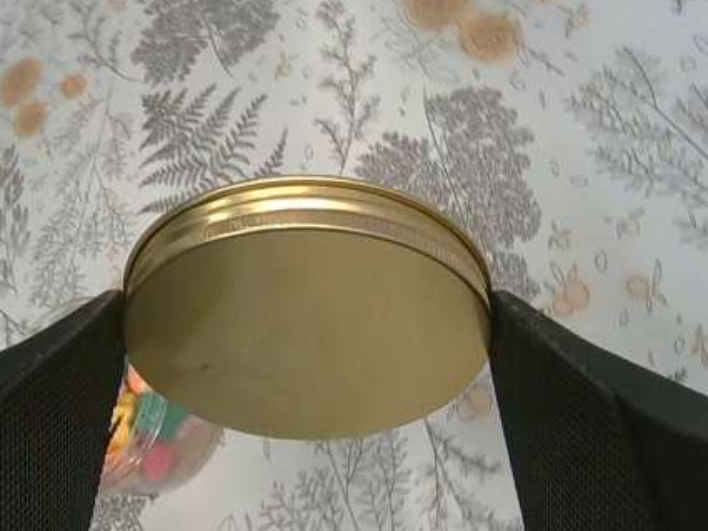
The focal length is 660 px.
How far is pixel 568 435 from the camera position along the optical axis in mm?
106

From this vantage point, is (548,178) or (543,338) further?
(548,178)

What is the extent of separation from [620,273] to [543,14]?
0.140 metres

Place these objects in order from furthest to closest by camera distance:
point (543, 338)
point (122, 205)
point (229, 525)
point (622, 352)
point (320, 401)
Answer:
point (122, 205) → point (229, 525) → point (622, 352) → point (320, 401) → point (543, 338)

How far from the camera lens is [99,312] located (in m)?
0.127

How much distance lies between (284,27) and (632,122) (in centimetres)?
20.3

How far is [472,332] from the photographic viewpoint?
137 millimetres

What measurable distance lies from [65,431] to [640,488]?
0.285 feet

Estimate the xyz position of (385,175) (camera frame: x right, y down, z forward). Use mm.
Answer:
(16, -46, 330)

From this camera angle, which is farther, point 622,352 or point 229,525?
point 229,525

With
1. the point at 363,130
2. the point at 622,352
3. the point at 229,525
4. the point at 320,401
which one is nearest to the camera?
the point at 320,401

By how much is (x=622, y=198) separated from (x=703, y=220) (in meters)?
0.032

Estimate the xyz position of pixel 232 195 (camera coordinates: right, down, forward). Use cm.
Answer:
(-2.3, -1.3, 12.2)

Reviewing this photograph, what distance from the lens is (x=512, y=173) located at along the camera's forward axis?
0.308 m

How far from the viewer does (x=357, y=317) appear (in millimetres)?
132

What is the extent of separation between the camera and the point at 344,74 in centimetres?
35.7

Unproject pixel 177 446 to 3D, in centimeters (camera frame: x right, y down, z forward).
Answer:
(-7.9, 8.0, 29.2)

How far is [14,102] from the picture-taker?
1.453 ft

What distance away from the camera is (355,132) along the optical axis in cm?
34.3

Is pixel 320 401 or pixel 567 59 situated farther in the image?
pixel 567 59

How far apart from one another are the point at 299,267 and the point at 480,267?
0.126 feet

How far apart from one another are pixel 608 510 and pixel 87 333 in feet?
0.294

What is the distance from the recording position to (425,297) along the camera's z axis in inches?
5.08
